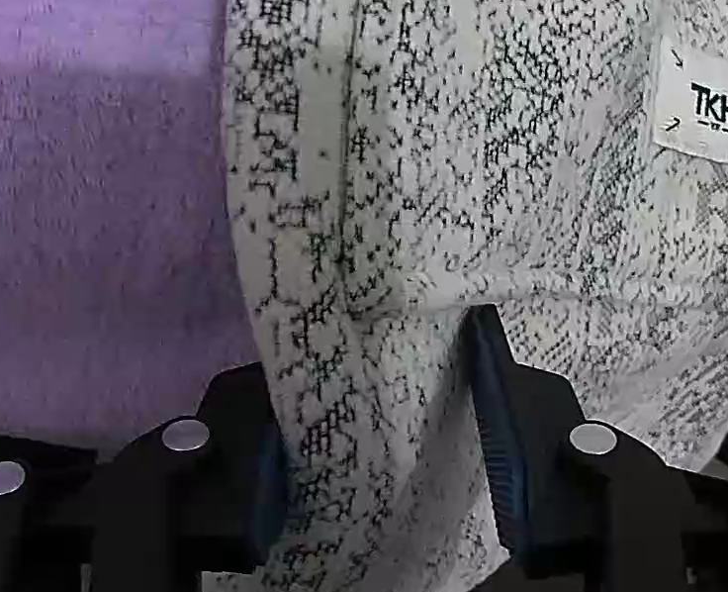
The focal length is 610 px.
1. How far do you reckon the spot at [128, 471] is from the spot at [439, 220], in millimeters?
Around 66 mm
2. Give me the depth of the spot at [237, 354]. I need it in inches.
Around 5 in
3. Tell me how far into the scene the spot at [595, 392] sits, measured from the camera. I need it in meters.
Around 0.15 m
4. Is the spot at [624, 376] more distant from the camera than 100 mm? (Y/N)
Y
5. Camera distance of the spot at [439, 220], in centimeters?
Around 11 cm
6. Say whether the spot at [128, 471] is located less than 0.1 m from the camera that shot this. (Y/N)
Y
